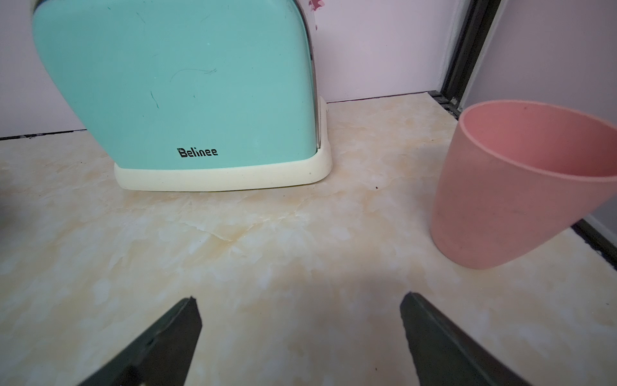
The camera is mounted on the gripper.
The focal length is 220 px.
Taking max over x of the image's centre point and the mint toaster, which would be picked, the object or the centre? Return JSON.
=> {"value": "the centre"}
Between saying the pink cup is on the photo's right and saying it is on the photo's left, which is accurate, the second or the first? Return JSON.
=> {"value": "the first"}
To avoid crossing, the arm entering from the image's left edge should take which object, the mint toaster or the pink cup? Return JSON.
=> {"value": "the mint toaster"}
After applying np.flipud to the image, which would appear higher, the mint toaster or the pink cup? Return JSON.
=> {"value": "the pink cup"}
